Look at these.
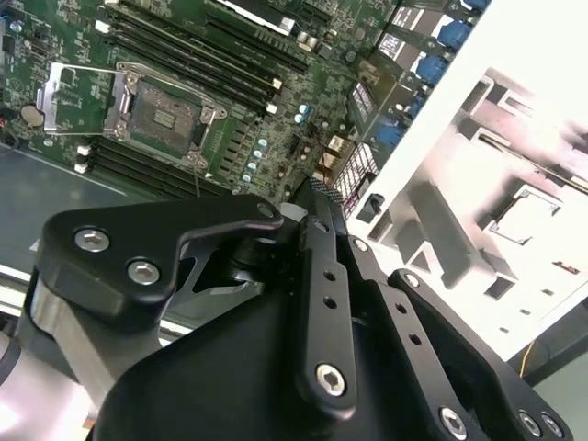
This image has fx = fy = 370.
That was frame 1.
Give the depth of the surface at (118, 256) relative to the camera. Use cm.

7.4 centimetres.

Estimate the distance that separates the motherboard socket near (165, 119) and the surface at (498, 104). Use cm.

29.7 centimetres.

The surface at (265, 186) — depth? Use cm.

37.4 centimetres.

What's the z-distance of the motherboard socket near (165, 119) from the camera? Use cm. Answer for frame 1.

33.8 centimetres.

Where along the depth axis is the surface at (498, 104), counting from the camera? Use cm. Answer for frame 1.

31.1 centimetres.

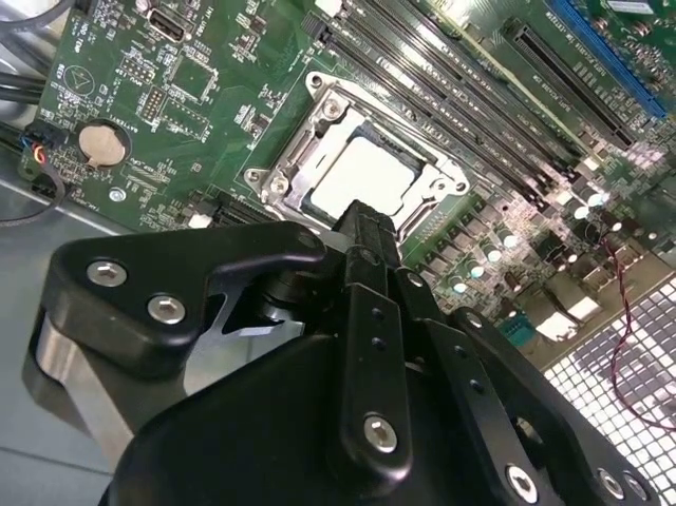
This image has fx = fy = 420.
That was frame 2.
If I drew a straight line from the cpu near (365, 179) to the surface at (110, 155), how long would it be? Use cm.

12.3 centimetres.

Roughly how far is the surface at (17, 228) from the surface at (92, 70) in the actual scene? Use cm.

7.8 centimetres.

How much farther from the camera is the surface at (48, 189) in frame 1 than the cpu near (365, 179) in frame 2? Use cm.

12.2 centimetres.

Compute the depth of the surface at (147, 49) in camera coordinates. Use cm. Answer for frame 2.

17.7 centimetres.

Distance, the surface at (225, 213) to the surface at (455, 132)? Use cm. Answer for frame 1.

31.3 centimetres.

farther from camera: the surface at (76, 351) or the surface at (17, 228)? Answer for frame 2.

The surface at (17, 228).

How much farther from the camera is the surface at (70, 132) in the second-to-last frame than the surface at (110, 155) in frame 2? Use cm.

15.3 centimetres.

